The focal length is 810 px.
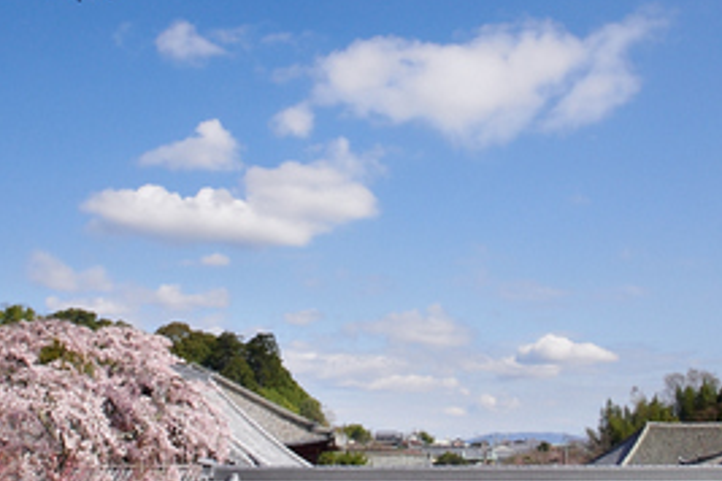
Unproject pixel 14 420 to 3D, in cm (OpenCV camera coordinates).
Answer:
(-568, 294, 1376)

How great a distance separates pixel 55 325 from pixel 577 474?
9665 mm

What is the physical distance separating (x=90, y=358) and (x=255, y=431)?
9.20m

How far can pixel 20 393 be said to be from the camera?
13.8m

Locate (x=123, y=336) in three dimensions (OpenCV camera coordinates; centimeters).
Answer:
(-449, 180, 1562)

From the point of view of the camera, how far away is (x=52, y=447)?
13736 mm

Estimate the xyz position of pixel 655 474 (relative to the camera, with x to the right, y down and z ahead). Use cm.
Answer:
(405, 319, 1118)

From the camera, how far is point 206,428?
15.4 metres

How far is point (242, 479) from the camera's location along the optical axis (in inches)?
457

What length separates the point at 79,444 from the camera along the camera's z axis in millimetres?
13815

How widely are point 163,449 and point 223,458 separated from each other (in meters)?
1.48

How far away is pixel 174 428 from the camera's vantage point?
50.4ft

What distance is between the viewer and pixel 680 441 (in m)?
39.6

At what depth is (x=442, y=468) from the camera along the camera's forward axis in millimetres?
11157

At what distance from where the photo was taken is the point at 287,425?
32922 mm
